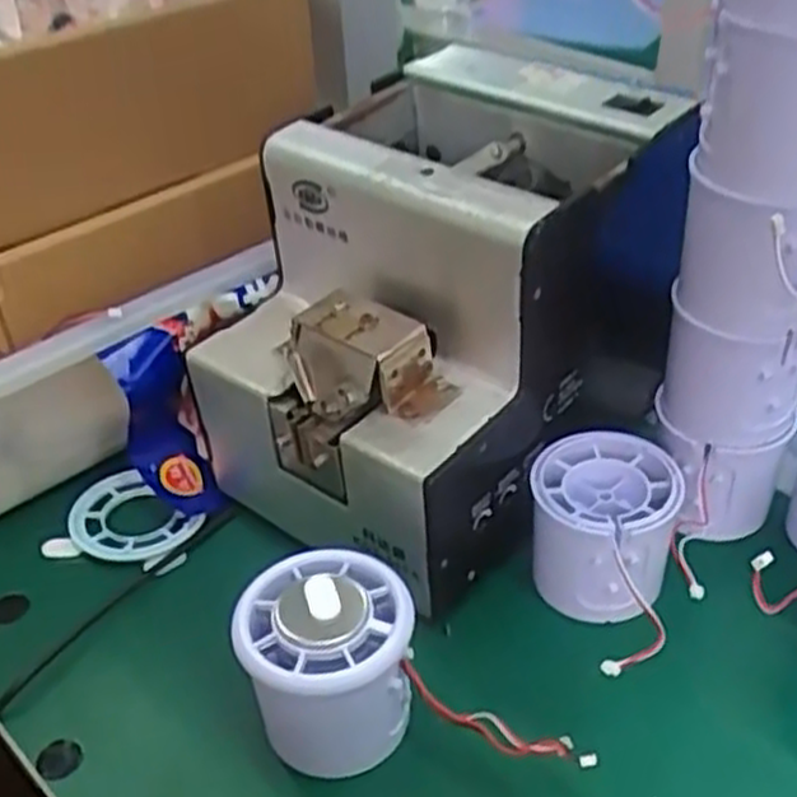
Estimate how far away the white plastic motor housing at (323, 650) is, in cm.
32.5
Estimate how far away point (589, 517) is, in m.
0.35
